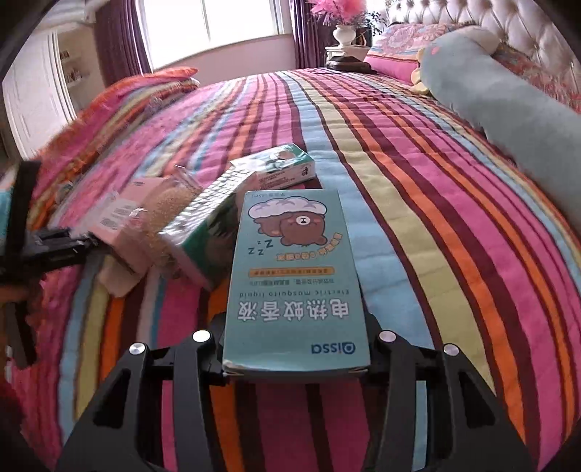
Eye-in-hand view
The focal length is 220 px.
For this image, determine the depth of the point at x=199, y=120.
0.422 meters.

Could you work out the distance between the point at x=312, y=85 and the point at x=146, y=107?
0.621 meters.

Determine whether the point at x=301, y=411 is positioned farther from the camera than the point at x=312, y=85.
Nope.

